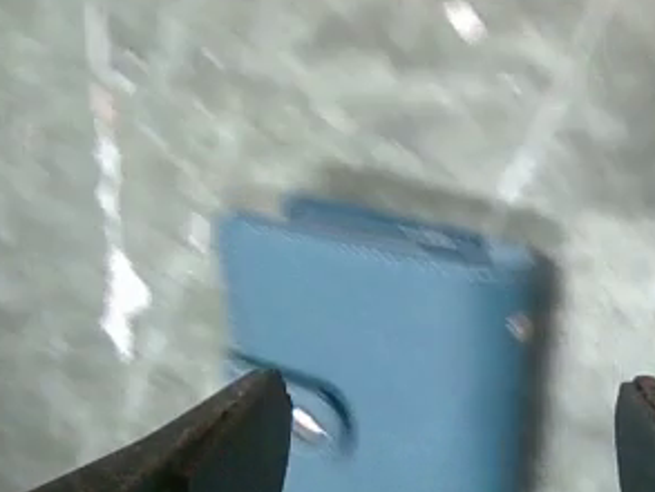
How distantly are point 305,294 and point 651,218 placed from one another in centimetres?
8.4

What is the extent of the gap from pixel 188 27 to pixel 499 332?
0.388 ft

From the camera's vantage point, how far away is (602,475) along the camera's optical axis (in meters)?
0.202

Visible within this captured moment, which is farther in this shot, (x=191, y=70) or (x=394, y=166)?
(x=191, y=70)

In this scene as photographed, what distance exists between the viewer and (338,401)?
0.724 feet

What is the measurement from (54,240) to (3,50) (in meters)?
0.060

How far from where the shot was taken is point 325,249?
0.208m

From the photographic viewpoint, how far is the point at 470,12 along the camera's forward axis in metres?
0.193

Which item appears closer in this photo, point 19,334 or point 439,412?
point 439,412

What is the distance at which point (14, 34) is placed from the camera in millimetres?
288

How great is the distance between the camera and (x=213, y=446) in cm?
11.0

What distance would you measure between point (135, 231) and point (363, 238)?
9.8 cm

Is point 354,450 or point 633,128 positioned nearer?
point 633,128

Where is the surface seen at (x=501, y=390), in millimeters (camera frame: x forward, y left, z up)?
(196, -40, -33)

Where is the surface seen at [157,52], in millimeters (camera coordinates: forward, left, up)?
(253, 45, 52)

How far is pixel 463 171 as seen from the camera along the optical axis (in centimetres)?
20.4

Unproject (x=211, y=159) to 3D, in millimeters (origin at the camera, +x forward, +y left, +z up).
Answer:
(252, 31, 23)

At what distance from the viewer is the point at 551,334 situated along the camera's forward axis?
0.201 m

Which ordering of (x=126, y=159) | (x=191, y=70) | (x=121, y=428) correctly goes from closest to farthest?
1. (x=191, y=70)
2. (x=126, y=159)
3. (x=121, y=428)

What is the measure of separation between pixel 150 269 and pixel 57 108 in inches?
2.21

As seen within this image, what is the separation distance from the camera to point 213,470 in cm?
10.9

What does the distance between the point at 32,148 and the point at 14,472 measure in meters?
0.137

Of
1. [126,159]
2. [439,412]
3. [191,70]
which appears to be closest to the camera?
[439,412]
